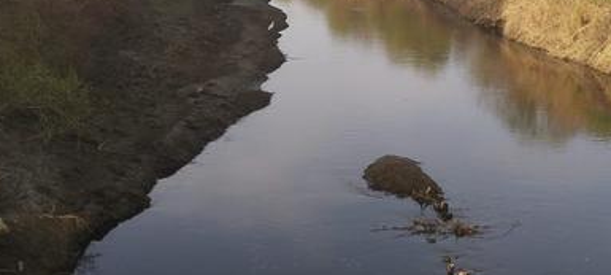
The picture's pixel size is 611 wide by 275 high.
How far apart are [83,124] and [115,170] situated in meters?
1.53

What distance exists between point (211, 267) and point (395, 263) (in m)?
3.27

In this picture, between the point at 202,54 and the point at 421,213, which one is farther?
the point at 202,54

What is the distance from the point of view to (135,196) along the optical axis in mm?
20337

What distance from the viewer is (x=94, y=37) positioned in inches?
1166

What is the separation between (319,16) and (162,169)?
102ft

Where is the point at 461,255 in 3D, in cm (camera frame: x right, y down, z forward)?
(289, 217, 1674)

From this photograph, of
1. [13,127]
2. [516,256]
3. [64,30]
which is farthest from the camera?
[64,30]

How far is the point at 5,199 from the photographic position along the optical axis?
16.7m

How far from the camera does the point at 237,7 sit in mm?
50670

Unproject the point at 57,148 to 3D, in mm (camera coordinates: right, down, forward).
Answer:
(-5268, 220, 20528)

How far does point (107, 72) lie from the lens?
27259 millimetres

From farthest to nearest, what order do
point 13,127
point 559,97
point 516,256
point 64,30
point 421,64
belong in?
point 421,64
point 559,97
point 64,30
point 13,127
point 516,256

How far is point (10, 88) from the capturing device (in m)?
20.4

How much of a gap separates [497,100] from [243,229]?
14.4m

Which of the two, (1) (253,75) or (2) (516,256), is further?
(1) (253,75)

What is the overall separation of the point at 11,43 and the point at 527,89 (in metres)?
18.1

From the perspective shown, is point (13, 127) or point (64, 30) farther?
point (64, 30)

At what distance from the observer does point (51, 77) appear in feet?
72.1

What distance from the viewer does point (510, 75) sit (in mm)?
34798

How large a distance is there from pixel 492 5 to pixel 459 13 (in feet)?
12.0

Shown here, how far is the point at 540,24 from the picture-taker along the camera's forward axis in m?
41.4

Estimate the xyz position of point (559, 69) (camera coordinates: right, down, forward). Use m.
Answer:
(10.35, -2.78, 36.18)
